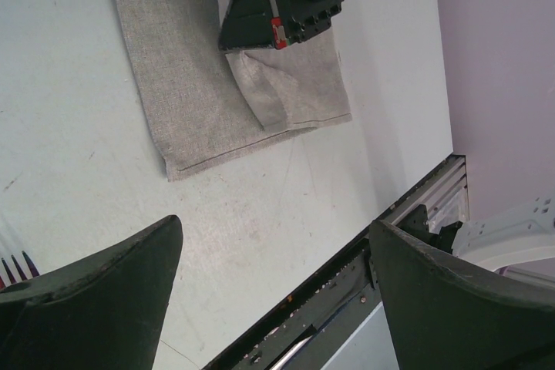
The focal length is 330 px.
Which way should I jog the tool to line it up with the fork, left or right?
It's left for the fork.
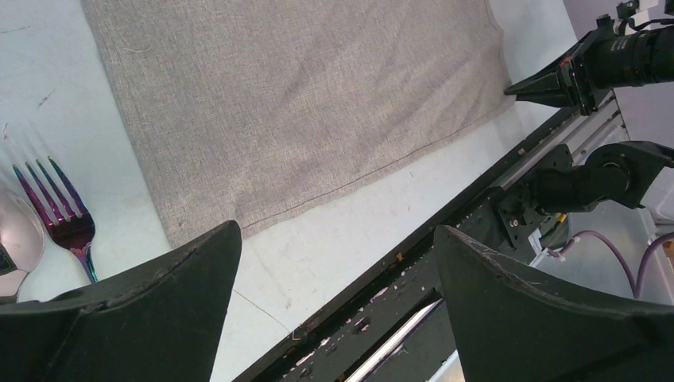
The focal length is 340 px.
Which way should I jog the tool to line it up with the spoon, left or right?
It's left for the spoon.
